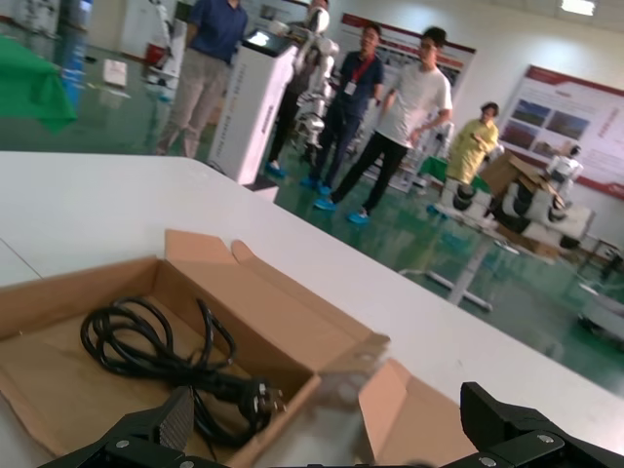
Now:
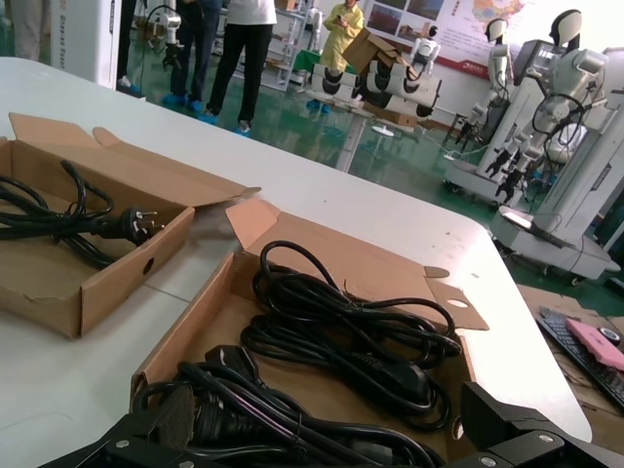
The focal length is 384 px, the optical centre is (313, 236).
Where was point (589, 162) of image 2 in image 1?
out of view
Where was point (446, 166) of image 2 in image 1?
[583, 298]
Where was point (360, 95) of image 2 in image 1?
[492, 214]
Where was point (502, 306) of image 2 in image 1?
out of view
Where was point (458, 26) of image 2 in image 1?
[606, 148]
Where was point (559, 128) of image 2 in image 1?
out of view
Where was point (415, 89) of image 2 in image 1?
[561, 219]
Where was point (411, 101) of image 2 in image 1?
[555, 231]
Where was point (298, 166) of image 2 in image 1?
[429, 305]
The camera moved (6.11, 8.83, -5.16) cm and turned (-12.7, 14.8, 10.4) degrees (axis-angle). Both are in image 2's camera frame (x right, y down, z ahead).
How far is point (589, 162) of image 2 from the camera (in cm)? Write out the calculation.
In image 1: out of view, so can't triangulate
Estimated depth ≈ 201.0 cm
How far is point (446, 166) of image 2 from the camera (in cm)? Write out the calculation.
In image 1: (583, 298)
Lens distortion: small
Corrected for the turn = (583, 298) rotated by (12.7, -14.8, -10.4) degrees = (454, 175)
Disparity in y = 175 - 166 = 9 px, too small to triangulate
Estimated depth ≈ 382.7 cm
